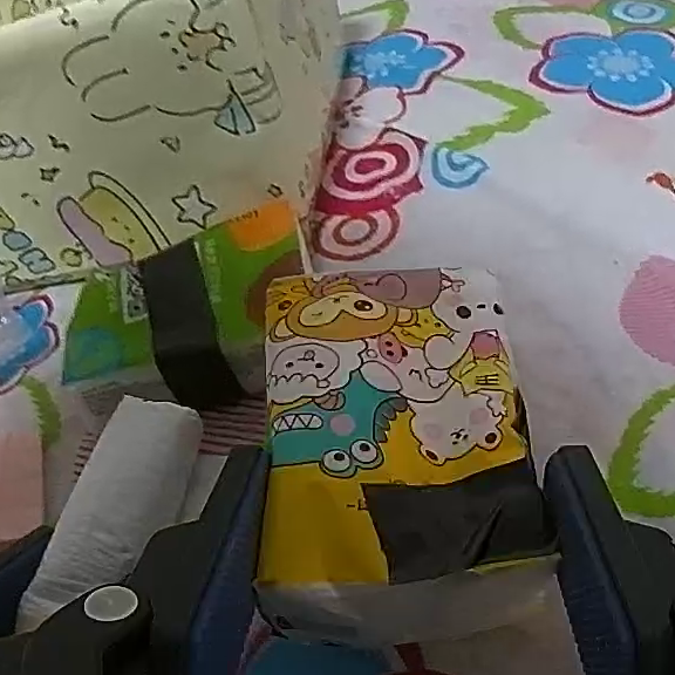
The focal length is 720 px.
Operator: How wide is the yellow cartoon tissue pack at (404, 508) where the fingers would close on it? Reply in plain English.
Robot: roughly 4.3 cm
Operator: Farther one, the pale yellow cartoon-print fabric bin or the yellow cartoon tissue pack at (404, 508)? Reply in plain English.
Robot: That would be the pale yellow cartoon-print fabric bin.
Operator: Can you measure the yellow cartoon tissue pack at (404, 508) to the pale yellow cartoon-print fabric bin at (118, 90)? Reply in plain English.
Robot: roughly 14.6 cm
